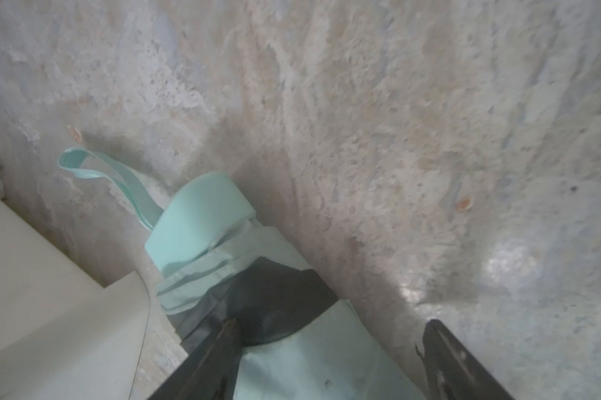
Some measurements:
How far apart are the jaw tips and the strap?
Looks like 16.9 cm.

